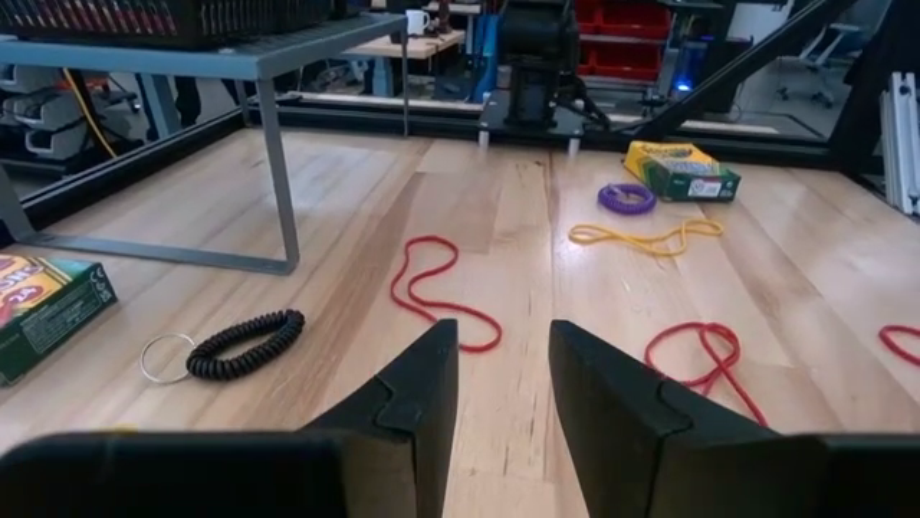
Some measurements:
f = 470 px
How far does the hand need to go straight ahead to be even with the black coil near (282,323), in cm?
~13.8 cm.
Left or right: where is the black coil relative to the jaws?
Left.
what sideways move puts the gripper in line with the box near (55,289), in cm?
22.6 cm left.
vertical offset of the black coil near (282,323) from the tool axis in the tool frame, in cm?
6.6 cm down.
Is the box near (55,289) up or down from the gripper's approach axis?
Down.
